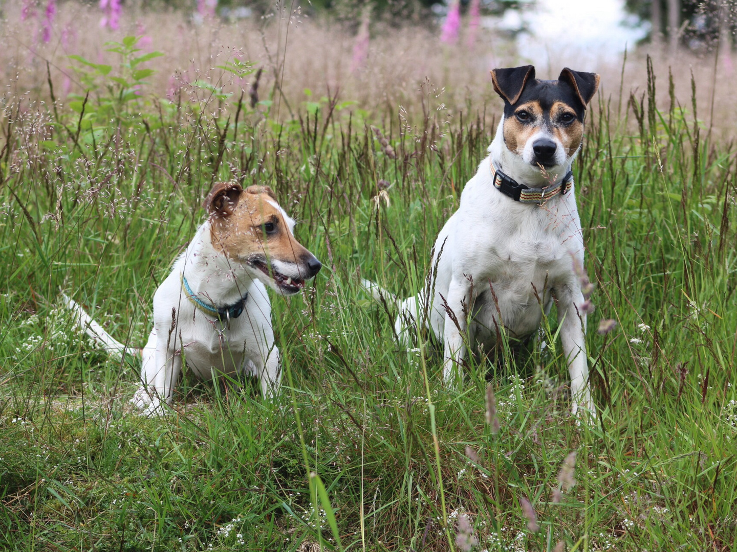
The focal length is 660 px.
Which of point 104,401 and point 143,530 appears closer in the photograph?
point 143,530

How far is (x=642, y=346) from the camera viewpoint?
2732mm

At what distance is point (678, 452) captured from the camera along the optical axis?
2136 mm

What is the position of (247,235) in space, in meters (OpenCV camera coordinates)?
(-0.52, -0.17, 2.82)

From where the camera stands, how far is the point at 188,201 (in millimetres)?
3950

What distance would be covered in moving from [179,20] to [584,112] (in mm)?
7080

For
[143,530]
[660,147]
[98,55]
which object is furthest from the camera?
[98,55]

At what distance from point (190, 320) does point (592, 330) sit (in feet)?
6.06

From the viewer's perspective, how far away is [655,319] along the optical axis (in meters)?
2.83

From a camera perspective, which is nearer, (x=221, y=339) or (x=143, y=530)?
(x=143, y=530)

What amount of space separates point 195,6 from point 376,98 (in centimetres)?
463

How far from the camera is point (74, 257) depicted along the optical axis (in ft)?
10.9

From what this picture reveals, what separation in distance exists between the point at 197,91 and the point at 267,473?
186cm

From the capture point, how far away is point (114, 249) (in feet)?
11.8

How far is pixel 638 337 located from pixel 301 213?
1783 mm

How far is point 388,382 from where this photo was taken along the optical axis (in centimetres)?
235

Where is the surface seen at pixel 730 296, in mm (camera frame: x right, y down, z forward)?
(1619, 93, 2936)

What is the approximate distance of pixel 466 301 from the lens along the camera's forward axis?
9.48 ft

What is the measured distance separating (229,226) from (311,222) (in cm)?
90

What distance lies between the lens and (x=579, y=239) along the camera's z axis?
2.84 metres

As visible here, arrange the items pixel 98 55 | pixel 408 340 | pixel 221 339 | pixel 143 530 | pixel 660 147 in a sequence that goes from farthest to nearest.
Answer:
pixel 98 55 > pixel 660 147 > pixel 221 339 > pixel 408 340 > pixel 143 530

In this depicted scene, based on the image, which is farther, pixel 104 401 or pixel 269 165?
pixel 269 165

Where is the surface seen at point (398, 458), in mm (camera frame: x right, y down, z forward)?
(95, 582, 2097)
